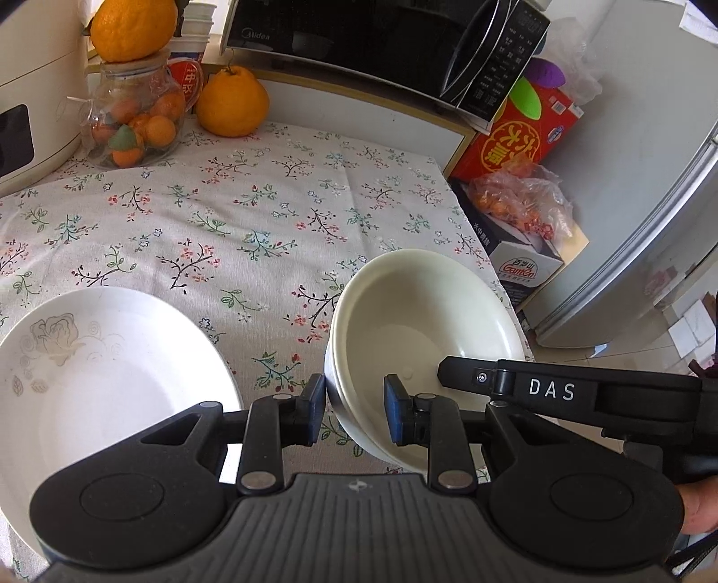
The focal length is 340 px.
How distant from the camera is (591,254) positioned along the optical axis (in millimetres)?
669

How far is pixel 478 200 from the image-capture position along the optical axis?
694 mm

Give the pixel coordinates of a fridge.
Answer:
[650,224]

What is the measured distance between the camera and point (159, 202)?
0.904 feet

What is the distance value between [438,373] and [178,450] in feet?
0.450

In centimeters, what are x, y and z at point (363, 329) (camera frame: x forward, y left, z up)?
(16.2, -0.4, -1.2)

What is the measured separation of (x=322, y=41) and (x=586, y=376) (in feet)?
1.560

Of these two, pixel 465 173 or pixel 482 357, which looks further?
pixel 465 173

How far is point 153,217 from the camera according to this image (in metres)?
0.263

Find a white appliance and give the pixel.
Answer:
[27, 112]

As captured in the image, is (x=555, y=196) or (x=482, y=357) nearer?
(x=482, y=357)

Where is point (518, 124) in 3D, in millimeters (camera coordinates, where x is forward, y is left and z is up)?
(622, -373, 416)

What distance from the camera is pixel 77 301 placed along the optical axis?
156 millimetres

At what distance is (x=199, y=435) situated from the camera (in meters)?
0.074

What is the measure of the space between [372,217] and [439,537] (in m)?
0.369

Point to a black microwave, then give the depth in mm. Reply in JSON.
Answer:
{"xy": [382, 40], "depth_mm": 359}

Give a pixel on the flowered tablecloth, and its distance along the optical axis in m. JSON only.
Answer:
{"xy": [269, 224], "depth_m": 0.316}

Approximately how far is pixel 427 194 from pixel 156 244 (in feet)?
1.236

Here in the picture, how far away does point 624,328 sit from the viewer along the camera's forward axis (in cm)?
89.6

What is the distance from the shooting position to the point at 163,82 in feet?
0.864
